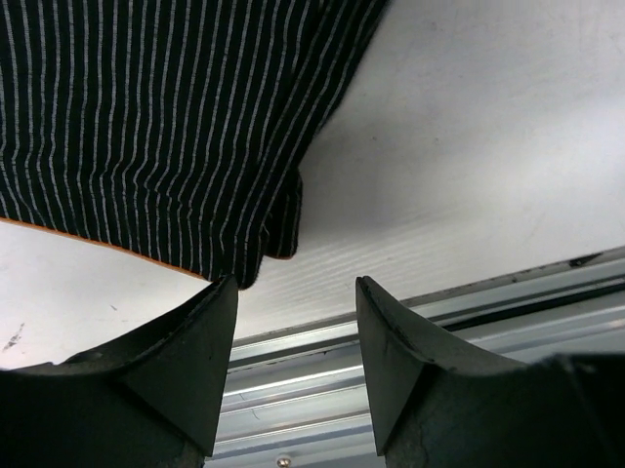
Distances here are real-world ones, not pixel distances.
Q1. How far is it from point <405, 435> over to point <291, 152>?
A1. I get 4.5 in.

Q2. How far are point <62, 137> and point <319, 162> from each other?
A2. About 4.2 in, straight-line.

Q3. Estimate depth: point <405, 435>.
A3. It's roughly 2.9 in from the lens.

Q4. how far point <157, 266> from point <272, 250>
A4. Looks like 2.3 in.

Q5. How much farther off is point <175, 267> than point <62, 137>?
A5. Around 1.1 in deeper.

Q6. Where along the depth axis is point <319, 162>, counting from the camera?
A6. 6.5 in from the camera.

